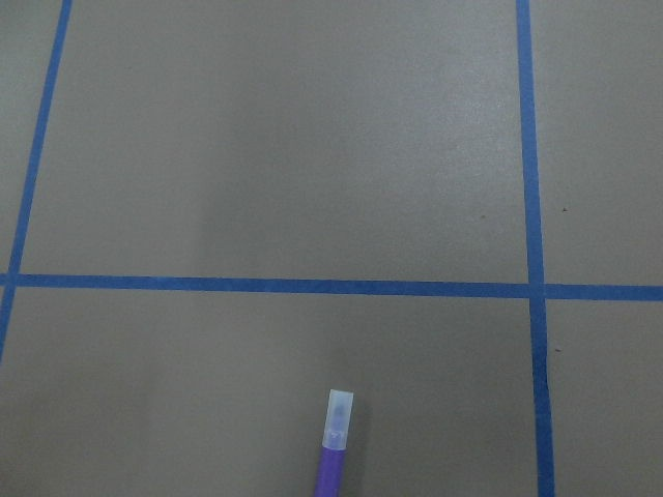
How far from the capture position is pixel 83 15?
0.432 m

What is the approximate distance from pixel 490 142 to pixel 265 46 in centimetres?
19.9

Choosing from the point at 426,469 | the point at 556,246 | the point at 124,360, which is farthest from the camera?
the point at 124,360

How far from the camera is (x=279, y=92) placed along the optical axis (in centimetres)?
38.4

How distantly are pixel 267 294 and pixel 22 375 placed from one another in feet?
0.648

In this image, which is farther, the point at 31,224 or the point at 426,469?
the point at 31,224

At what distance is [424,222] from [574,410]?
15.5 centimetres

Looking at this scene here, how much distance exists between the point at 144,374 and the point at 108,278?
80mm

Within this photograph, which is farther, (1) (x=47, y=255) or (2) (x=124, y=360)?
(1) (x=47, y=255)

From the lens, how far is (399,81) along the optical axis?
371 mm

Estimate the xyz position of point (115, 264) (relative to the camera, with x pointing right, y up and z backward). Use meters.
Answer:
(-0.167, -0.014, -0.369)

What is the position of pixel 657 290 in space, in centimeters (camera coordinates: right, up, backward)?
(21.2, -2.8, -30.9)

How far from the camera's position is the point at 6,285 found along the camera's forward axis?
0.379m

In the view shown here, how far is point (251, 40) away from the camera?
39.9 cm

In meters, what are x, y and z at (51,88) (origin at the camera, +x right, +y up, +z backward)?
(-0.246, 0.139, -0.418)

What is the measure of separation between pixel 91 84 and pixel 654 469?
0.503m

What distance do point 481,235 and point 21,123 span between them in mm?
395

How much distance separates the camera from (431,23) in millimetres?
379

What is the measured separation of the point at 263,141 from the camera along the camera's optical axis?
0.376m

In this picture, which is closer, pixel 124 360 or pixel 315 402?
pixel 315 402

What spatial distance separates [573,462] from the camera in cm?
29.4

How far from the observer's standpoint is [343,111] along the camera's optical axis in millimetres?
372

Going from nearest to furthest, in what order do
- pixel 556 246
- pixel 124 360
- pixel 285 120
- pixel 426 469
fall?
pixel 426 469 < pixel 556 246 < pixel 124 360 < pixel 285 120
